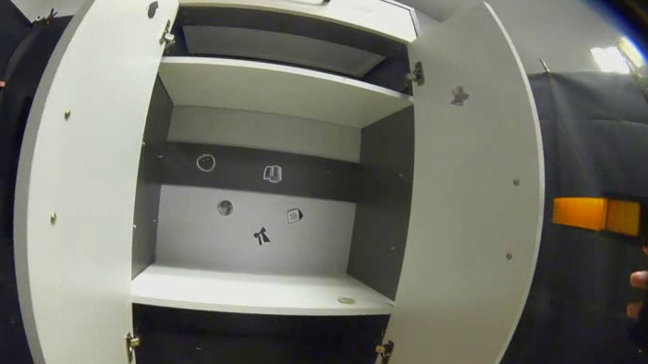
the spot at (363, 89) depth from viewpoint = 22 inches
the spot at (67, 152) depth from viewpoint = 7 inches
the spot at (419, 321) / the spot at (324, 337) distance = 15 inches
